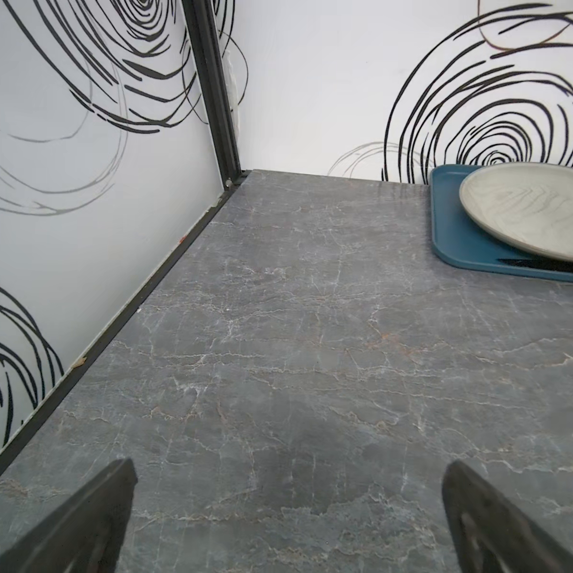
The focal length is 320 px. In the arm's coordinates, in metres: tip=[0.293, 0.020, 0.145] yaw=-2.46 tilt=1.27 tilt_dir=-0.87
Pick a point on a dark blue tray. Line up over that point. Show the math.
Dark blue tray: at (464, 245)
Spot straight below the gripper: (301, 559)
Gap right in the picture ~ 0.197 m
Gap up in the picture ~ 0.265 m
Picture right, in the arm's axes = (cos(yaw), sin(yaw)) = (cos(-2.46), sin(-2.46)) = (-0.777, -0.630)
Picture up, in the arm's axes = (-sin(yaw), cos(yaw)) = (0.630, -0.777)
Move = gap right * picture right + gap up * picture up = 0.197 * (-0.777, -0.630) + 0.265 * (0.630, -0.777) = (0.014, -0.330) m
Target = tip + move = (0.293, 0.020) + (0.014, -0.330) = (0.307, -0.310) m
Distance to move = sqrt(0.014**2 + (-0.330)**2) = 0.330 m
Lined up already (within 0.02 m)? 0.330 >= 0.02, so no
